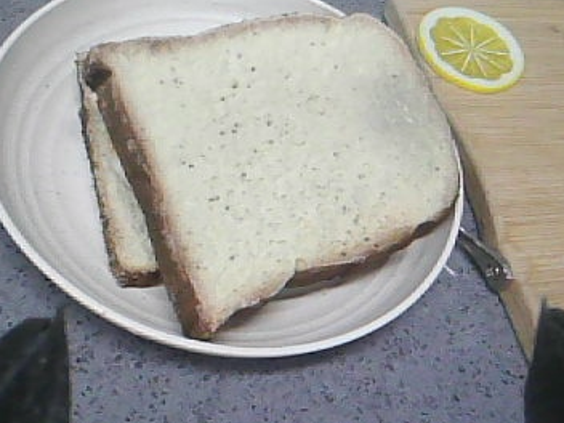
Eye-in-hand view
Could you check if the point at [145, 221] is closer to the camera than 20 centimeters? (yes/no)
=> no
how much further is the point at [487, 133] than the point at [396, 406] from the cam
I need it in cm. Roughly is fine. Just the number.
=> 8
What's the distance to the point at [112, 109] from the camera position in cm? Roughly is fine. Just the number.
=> 28
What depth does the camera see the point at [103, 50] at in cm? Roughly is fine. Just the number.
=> 28
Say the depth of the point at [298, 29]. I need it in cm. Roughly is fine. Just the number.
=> 32
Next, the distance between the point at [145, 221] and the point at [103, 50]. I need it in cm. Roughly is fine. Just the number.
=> 6
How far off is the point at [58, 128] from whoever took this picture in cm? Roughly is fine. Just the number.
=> 33
